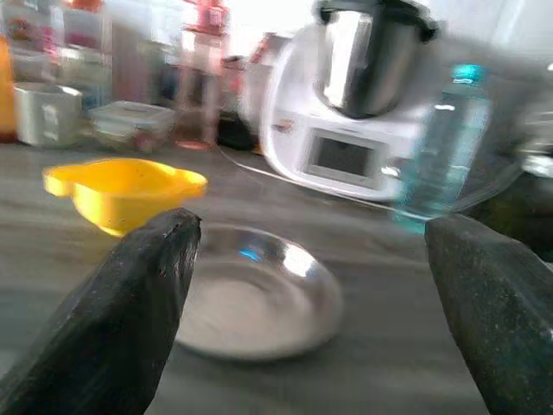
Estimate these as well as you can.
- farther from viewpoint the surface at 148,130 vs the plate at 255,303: surface at 148,130
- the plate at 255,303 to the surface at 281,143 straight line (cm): 34.4
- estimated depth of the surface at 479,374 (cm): 7.4
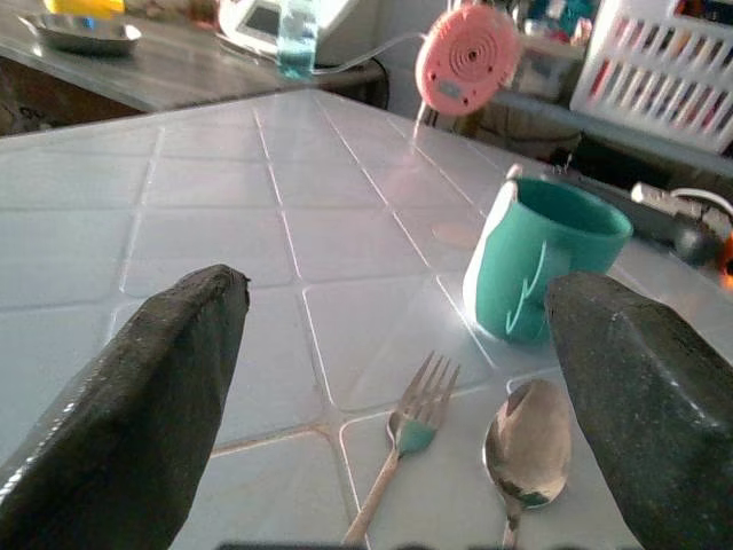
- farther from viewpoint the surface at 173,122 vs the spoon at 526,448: surface at 173,122
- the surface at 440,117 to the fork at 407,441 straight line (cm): 66.3
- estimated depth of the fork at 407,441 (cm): 22.2
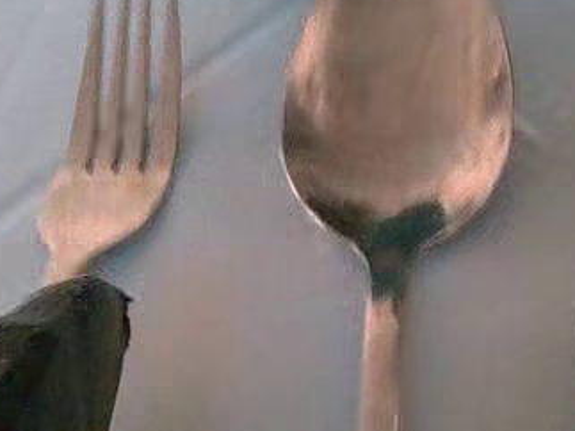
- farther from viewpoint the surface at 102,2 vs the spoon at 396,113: surface at 102,2
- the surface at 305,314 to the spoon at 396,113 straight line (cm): 3.5
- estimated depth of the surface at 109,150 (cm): 14.4
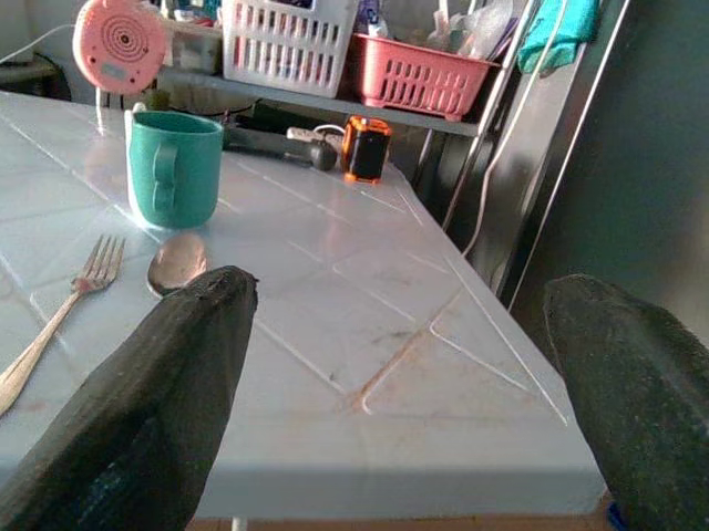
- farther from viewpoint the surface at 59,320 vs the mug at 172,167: mug at 172,167
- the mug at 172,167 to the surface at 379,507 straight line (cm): 28.1
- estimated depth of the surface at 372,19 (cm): 80.1
